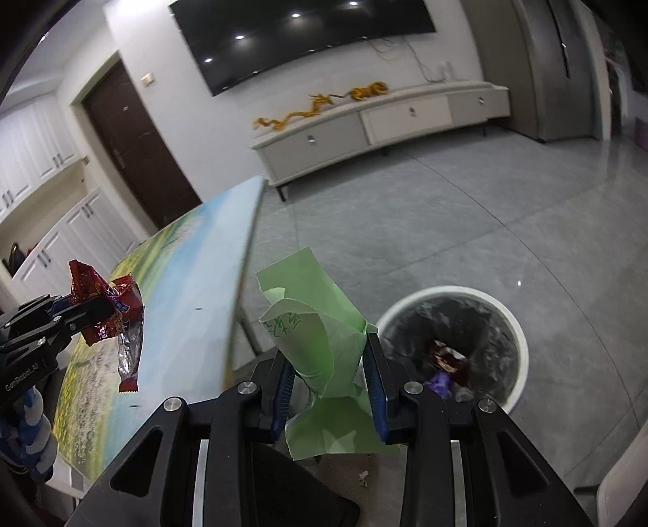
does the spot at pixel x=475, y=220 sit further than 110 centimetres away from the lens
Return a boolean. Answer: False
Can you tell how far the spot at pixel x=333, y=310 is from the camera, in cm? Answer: 11.1
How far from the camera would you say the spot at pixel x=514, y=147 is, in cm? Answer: 111.3
